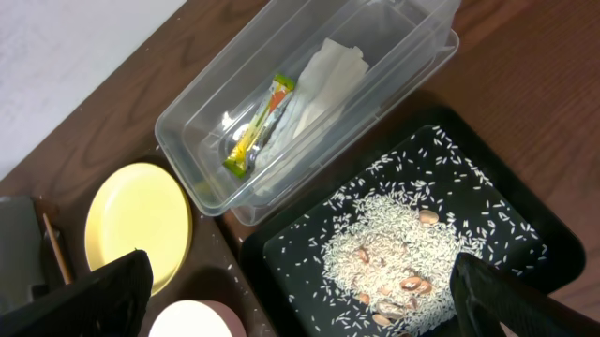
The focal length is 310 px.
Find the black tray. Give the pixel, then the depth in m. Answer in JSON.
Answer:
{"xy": [525, 201], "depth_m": 0.281}

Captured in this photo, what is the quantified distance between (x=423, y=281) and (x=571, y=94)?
22.7 centimetres

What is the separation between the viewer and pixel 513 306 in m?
0.069

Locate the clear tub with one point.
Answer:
(281,177)

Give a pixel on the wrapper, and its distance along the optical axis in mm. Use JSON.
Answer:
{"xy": [255, 132], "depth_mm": 366}

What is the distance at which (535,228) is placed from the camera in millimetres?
278

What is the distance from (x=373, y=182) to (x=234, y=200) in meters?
0.151

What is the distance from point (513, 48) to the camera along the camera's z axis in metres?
0.308

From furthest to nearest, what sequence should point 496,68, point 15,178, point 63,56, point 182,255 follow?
point 15,178, point 63,56, point 182,255, point 496,68

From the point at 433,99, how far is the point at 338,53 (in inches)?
4.63

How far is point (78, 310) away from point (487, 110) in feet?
1.156

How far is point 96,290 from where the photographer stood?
0.235ft

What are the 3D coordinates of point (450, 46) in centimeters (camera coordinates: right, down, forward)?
(16.5, -13.1, 32.6)

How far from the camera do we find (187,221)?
39.0 cm

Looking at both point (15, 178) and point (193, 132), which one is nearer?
point (193, 132)

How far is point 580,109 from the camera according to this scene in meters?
0.281

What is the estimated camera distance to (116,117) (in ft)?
1.614

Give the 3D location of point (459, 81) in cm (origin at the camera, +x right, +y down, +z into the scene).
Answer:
(17.2, -9.1, 32.0)

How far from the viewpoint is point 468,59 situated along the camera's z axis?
1.053 feet

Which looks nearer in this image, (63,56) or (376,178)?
(376,178)
